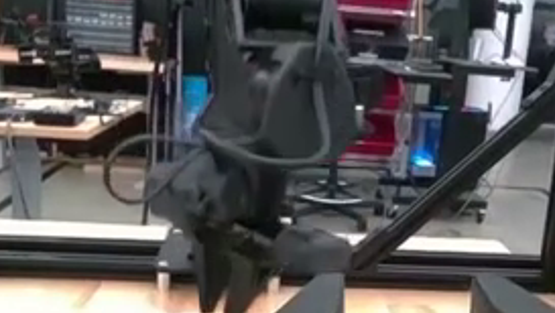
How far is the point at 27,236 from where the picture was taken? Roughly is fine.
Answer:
~0.73 m
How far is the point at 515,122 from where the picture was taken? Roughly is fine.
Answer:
~0.65 m
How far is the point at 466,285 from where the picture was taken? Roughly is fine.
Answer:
~0.68 m
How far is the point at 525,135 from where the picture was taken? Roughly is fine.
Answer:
~0.65 m
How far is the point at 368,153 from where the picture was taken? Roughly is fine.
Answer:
~3.71 m
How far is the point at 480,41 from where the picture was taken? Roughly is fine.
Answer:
~3.95 m
